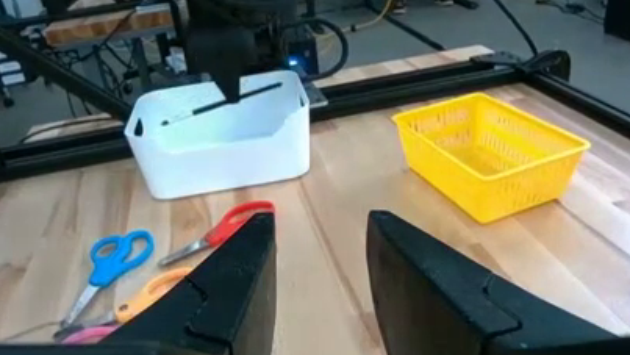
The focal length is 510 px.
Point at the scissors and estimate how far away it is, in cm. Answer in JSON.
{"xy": [113, 249], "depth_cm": 48.2}
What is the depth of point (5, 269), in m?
0.48
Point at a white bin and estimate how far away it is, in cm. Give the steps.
Location: (233, 147)
Edge pixels: (131, 150), (308, 120)
Size in the image = sqrt((308 - 131)^2 + (150 - 120)^2) = 180 px
True size ≈ 18.6 cm
Distance = focal length * true size / size in the image = 510 * 18.6 / 180 = 52.7 cm
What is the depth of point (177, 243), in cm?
48.0
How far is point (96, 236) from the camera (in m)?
0.51
